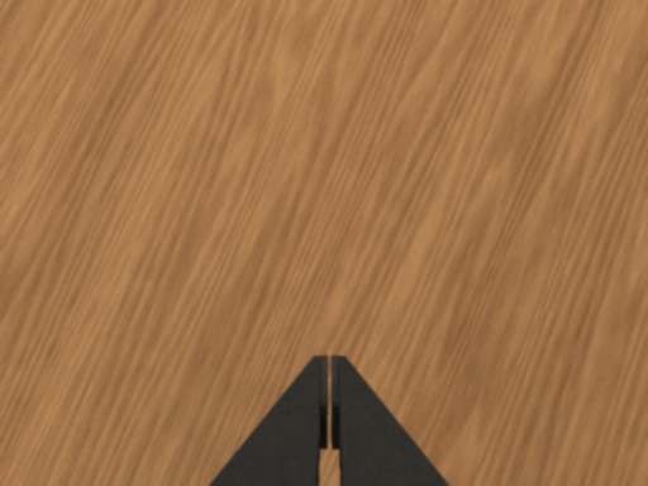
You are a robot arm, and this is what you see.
Length of the straight line joining point (204, 361) and point (28, 194)? Answer in m.
=> 0.114 m
Camera distance of point (17, 432)? Answer in m.
=> 0.205 m
Work out how far point (429, 436) is from point (542, 206). Answer in m.
=> 0.112 m
For this image, determine the depth of point (429, 436). Answer in m.
=> 0.200 m
What distance separates point (547, 244) from point (584, 438)? Answer in m.
=> 0.083 m
